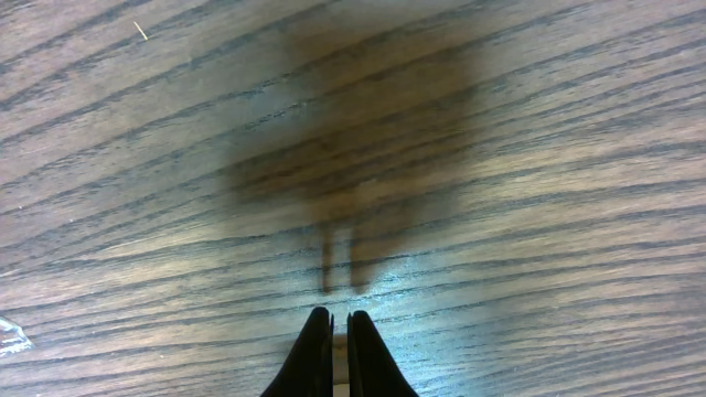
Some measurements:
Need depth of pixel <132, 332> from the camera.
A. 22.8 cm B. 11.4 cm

B.

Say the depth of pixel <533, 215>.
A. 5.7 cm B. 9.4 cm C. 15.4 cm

B.

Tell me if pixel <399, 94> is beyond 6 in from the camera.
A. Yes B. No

B.

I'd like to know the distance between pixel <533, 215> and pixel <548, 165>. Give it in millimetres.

14 mm

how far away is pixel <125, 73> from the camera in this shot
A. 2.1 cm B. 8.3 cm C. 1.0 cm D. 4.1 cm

B.

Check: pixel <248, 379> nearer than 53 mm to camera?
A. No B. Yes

A.

